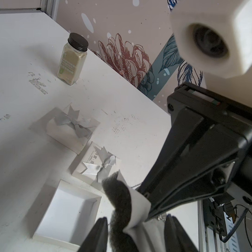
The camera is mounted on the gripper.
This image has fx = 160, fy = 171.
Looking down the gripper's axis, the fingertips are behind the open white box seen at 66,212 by 0.104 meters.
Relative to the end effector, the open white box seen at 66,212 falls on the left.
